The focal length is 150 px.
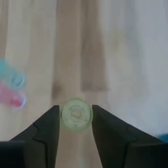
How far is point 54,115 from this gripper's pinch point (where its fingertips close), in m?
0.028

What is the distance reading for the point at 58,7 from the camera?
27.0cm

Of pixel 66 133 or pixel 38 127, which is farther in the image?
pixel 66 133

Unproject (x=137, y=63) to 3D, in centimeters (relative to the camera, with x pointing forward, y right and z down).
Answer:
(22.7, 7.4, -2.9)

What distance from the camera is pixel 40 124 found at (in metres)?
0.072

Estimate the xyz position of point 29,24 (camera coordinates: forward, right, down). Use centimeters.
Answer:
(26.4, -10.0, -10.9)

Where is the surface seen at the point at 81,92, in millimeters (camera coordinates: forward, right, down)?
(219, -4, 12)

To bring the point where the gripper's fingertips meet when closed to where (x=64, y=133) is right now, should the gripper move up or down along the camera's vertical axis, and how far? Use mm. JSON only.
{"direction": "down", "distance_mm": 48}

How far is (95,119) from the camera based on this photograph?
97 millimetres

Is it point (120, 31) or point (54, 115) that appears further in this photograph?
point (120, 31)

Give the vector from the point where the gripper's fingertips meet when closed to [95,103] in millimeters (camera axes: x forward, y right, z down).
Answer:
(104, 21, 8)

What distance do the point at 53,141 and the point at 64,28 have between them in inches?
8.65

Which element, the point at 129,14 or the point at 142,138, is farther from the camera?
the point at 129,14

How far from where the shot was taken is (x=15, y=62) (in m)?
0.242

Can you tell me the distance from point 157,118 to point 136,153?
0.164m

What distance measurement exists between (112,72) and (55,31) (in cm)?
11.9

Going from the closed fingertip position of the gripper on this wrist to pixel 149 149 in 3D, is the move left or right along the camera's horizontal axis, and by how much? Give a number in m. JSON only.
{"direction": "right", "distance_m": 0.026}

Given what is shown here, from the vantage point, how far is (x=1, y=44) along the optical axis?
25.6 centimetres

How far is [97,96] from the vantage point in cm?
21.6

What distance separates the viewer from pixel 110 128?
75 millimetres

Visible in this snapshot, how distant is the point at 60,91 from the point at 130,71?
0.102 metres

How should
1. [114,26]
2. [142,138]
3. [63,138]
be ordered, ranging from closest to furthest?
1. [142,138]
2. [63,138]
3. [114,26]

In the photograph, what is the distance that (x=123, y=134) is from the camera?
68 millimetres

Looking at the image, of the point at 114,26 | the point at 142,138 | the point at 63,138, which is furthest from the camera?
the point at 114,26

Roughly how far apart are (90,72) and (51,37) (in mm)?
93

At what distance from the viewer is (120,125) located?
3.05 inches

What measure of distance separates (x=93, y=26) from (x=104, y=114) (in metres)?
0.196
